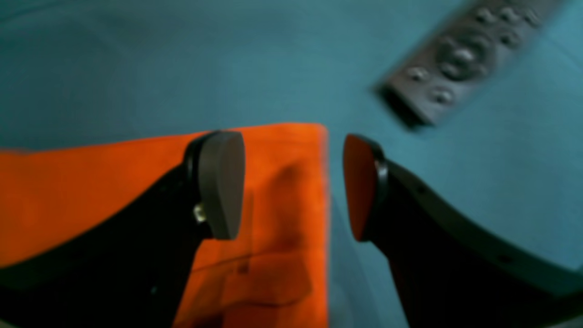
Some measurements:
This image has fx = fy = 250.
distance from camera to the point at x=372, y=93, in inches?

That's 6.3 inches.

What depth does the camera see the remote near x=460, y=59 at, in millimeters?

145 millimeters.

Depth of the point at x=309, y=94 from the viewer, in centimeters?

16.4 centimeters.

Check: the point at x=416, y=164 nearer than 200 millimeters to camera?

yes

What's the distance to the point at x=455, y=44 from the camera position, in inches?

Looks like 5.8 inches.

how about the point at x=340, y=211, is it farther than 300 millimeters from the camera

no

